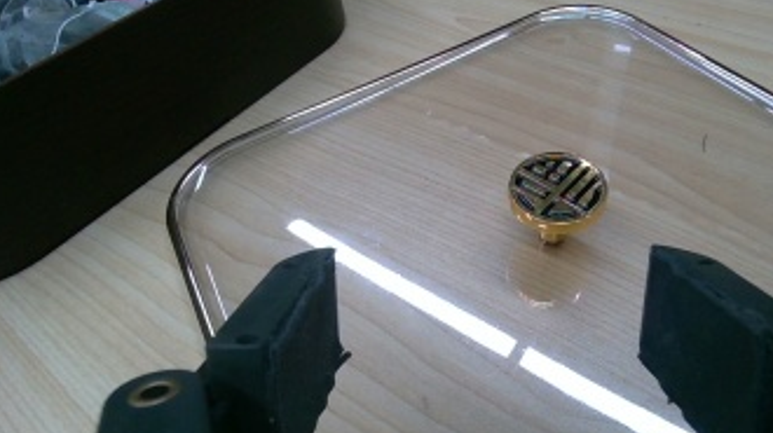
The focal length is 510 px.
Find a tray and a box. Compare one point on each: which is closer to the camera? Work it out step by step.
Tray: at (500, 420), depth ≈ 15.4 cm
Box: at (80, 127), depth ≈ 19.8 cm
Depths: 15.4 < 19.8
Closer to the camera: tray
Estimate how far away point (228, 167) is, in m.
0.233
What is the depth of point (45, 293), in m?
0.199
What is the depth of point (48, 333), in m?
0.187
